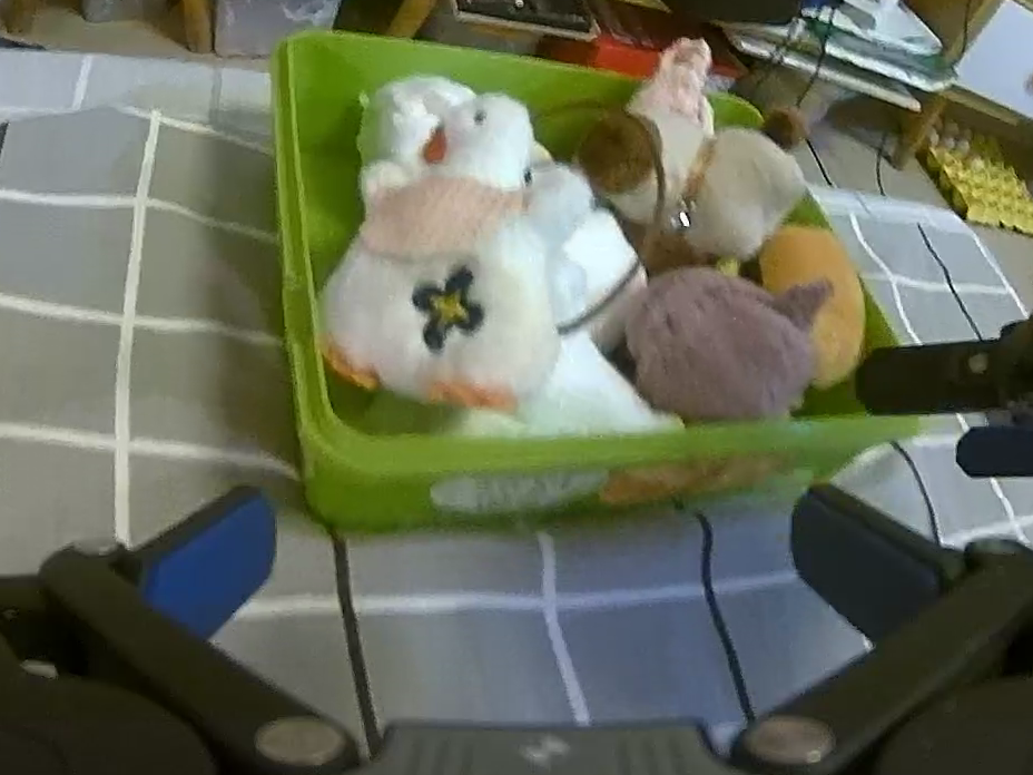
(1) Width across the white plush duck at <436, 306>, please. Report lengths in centimeters.
Solution: Somewhere near 5.9 cm.
(2) Give me the range from the camera to the green bin at <362, 482>. Report lengths in centimeters.
Solution: The green bin at <362, 482> sits about 21.7 cm away.
